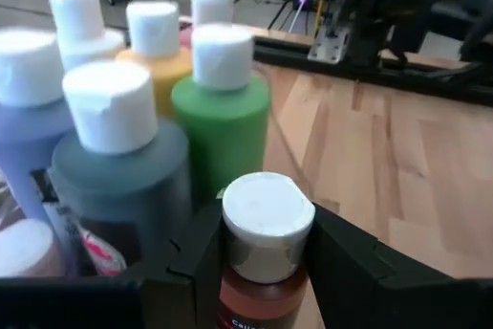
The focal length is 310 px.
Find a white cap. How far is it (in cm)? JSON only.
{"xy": [108, 86], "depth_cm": 9.4}
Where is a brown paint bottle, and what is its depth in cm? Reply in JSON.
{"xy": [268, 209], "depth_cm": 9.1}
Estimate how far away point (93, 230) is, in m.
0.11
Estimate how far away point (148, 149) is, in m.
0.11
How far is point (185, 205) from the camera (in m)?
0.13
